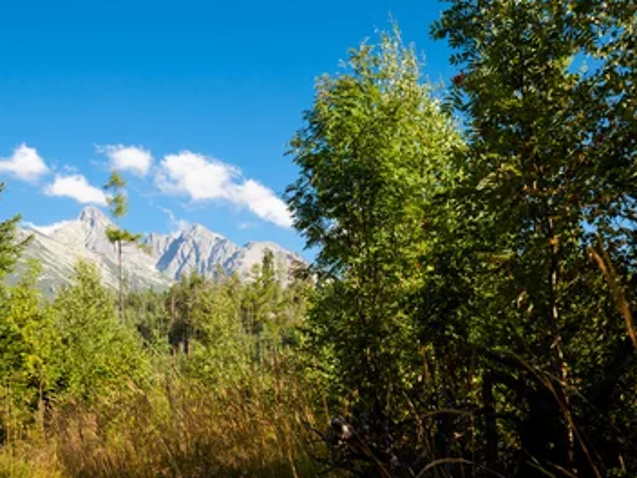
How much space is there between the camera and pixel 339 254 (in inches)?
290

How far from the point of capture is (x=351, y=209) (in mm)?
7456

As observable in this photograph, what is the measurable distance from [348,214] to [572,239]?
4.23 meters

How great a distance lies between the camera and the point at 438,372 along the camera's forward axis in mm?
5054

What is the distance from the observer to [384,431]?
347 cm

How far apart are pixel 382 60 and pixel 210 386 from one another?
38.0ft

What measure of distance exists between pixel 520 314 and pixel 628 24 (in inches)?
75.2

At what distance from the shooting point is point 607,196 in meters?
2.98

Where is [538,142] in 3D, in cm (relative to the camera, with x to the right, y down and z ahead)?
(115, -50, 333)

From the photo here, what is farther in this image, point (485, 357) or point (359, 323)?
point (359, 323)

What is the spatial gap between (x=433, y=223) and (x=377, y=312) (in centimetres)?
231

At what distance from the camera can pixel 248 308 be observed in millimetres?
70499

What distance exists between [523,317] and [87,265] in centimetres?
4039

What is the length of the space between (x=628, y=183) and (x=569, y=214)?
0.30 metres

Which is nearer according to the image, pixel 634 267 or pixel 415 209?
pixel 634 267

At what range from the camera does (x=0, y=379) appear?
16.2 meters

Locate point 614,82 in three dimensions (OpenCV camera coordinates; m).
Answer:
(1.42, -0.74, 3.09)

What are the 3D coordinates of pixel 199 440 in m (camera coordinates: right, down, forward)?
(-1.12, 1.90, 5.37)

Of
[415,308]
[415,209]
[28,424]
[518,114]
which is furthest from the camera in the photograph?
[28,424]

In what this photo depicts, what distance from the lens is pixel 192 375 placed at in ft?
23.2

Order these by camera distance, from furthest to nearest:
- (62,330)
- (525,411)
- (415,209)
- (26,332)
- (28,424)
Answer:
(62,330) → (26,332) → (28,424) → (415,209) → (525,411)

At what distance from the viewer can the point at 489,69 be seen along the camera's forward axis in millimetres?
4031
